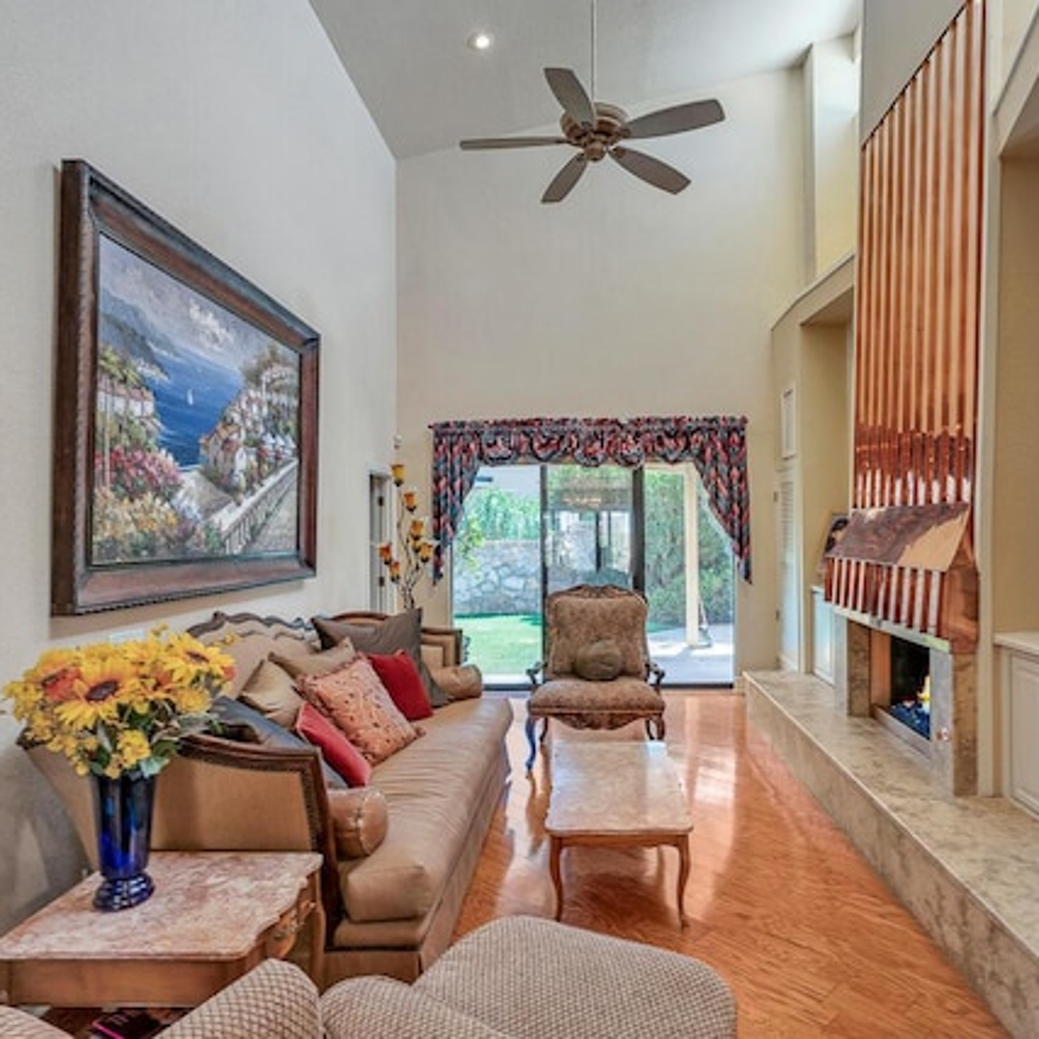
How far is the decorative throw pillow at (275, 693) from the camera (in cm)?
292.8
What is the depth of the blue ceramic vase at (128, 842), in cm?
169.5
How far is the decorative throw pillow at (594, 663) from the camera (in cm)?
489.1
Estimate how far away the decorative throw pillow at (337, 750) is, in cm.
270.7
